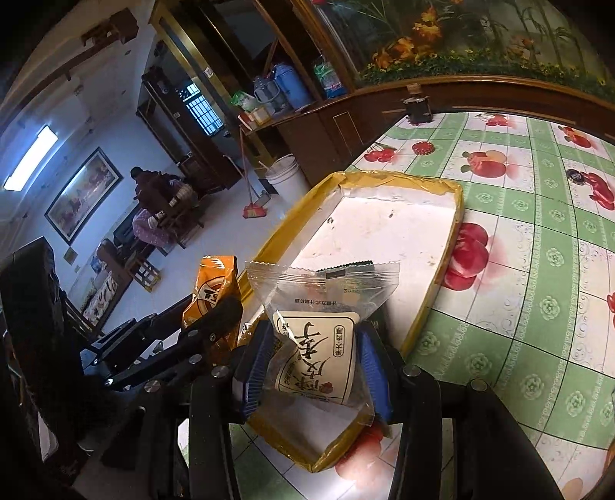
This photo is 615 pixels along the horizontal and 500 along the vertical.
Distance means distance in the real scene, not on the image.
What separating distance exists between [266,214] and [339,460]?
2.193 m

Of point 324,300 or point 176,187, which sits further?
point 176,187

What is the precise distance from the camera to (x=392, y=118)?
108.1 centimetres

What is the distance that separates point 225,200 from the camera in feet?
10.142

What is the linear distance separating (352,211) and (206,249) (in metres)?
2.372

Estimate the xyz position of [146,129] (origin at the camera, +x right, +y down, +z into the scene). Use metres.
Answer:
(-3.248, -2.640, 3.165)

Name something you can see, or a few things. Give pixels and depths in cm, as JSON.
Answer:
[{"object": "cream label", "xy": [318, 327], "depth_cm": 10.9}]

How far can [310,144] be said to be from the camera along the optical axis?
143.5 centimetres

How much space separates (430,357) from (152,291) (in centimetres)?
319.7

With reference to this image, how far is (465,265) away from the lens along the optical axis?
0.623ft

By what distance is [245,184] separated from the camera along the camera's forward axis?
315.7 centimetres

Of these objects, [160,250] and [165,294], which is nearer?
[165,294]

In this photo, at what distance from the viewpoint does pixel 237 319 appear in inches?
6.13

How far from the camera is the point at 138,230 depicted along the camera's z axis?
260.1 cm

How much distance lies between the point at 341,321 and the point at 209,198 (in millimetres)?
4148

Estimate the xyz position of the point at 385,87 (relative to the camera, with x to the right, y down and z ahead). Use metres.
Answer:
(0.370, -0.920, 0.933)

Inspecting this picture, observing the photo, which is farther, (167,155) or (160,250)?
(167,155)

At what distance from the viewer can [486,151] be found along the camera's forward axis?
0.269m
